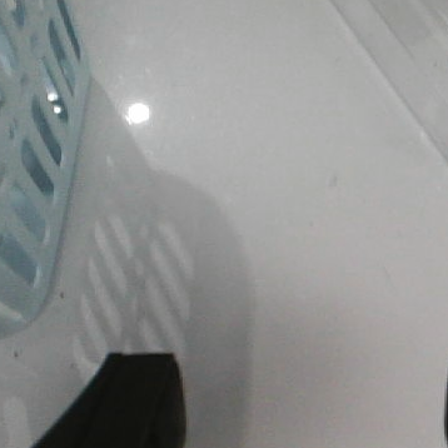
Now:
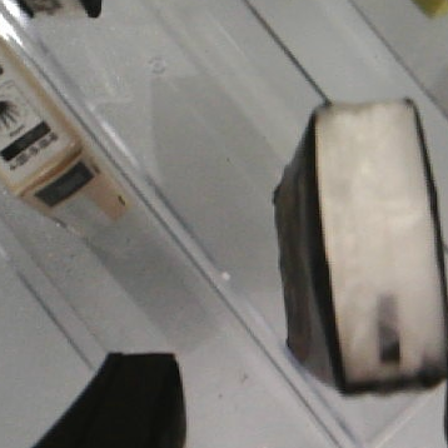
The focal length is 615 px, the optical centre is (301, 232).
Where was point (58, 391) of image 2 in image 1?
[325, 52]
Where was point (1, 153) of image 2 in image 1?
out of view
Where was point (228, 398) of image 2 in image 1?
[438, 74]
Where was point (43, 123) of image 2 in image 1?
out of view
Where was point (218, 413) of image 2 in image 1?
[430, 82]
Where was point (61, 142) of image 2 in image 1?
out of view
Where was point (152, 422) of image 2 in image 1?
on the gripper
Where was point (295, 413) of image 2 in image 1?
out of view
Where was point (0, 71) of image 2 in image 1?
out of view
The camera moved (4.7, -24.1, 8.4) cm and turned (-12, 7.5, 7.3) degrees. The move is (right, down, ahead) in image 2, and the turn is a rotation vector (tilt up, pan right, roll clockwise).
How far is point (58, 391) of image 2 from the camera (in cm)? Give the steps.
In image 1: (325, 52)
Lens distortion: small
With the camera's turn undone = (325, 52) rotated by (12, -7.5, -7.3) degrees = (209, -97)
Disparity in y = -97 - 391 = -488 px
Pixels from centre = -97 - 232 = -329 px
Depth = (focal length × move down - pixels from centre × move ahead) / disparity = (615 × (-24.1) - (-329) × 8.4) / (-488) = (-14821.5 - (-2763.6)) / (-488) = -12057.9 / (-488) = 24.7 cm
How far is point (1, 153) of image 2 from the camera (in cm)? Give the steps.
In image 1: out of view, so can't triangulate
Depth ≈ 17.5 cm
